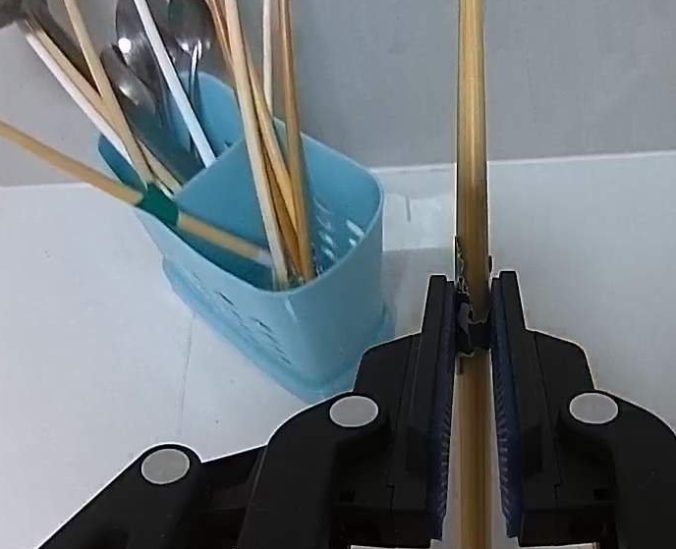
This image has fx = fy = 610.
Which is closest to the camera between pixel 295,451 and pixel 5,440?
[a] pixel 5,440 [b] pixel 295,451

b

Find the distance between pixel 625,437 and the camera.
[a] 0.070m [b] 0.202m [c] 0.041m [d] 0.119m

a

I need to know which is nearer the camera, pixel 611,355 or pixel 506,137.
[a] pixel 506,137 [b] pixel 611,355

b

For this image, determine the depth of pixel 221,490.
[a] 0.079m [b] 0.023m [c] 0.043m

a

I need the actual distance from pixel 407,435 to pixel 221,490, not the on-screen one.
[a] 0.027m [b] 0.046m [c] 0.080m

a

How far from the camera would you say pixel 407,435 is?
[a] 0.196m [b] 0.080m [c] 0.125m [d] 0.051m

b

